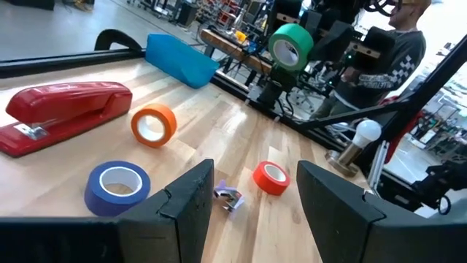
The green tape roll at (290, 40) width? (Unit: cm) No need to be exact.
Probably around 6 centimeters.
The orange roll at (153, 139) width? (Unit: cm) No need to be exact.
Probably around 7 centimeters.
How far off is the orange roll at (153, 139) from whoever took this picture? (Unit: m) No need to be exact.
That's 0.36 meters.
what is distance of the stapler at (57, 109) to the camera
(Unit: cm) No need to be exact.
The stapler at (57, 109) sits about 27 centimeters away.
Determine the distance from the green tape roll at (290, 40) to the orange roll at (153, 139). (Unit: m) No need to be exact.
I'd say 0.24 meters.
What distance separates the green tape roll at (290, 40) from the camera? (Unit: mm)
Close to 310 millimeters.
